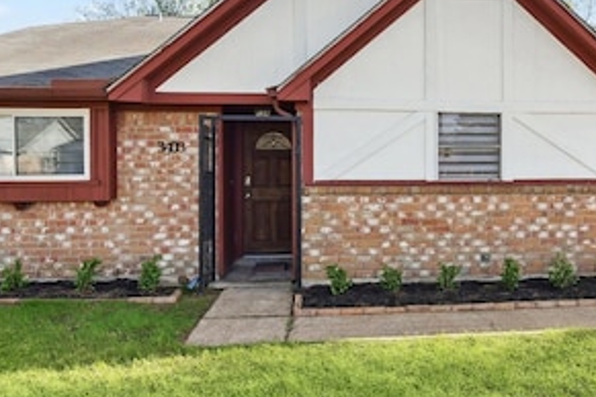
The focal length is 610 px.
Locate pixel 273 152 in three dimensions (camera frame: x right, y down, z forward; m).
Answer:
(-0.36, -0.83, 10.73)

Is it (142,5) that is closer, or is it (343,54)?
(343,54)

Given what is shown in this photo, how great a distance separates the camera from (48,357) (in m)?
6.47

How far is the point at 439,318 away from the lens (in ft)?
23.6

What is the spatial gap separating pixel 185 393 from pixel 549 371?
9.89 ft

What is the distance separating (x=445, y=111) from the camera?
8.24 meters

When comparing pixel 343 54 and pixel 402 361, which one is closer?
pixel 402 361

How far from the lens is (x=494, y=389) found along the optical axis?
196 inches

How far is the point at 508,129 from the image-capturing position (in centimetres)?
821

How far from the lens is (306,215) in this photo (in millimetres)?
8415

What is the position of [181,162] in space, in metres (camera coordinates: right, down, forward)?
(-1.60, -0.56, 9.27)

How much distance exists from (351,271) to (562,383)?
3.82 metres

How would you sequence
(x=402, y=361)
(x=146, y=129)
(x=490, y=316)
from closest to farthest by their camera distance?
(x=402, y=361) → (x=490, y=316) → (x=146, y=129)

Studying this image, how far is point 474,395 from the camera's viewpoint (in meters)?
4.88

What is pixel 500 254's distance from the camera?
8406 mm

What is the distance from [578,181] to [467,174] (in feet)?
5.24

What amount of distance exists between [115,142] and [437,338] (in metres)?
5.37

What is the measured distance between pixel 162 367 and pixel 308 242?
295 centimetres

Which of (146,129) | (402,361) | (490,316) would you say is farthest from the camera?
(146,129)

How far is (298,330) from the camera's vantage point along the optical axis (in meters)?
6.96

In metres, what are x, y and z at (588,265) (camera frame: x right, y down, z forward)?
(4.16, 0.96, 8.40)

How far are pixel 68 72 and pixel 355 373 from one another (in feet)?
21.0
